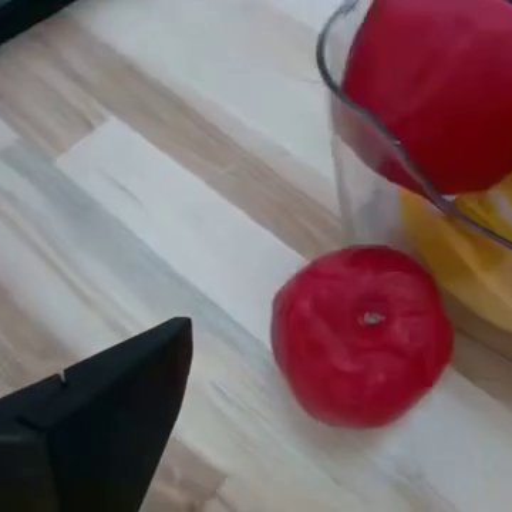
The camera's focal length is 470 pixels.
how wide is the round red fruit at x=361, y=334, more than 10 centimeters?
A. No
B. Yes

A

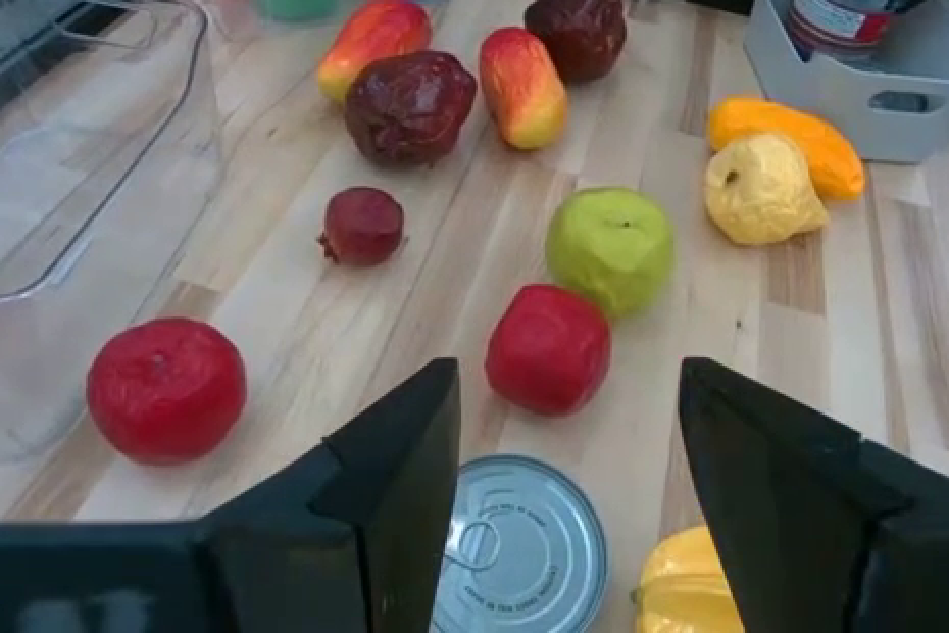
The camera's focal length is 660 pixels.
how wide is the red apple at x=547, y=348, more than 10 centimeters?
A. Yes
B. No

B

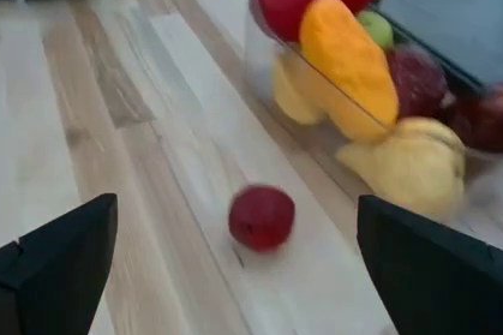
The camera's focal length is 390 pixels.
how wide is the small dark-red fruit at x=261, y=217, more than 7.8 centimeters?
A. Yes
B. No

B

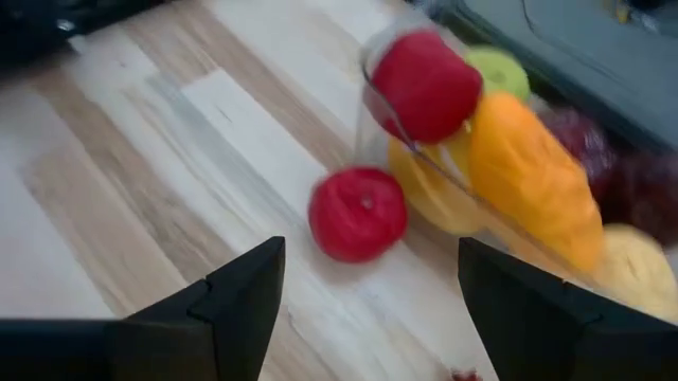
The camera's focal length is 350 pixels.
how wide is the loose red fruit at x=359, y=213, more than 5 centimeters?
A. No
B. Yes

B

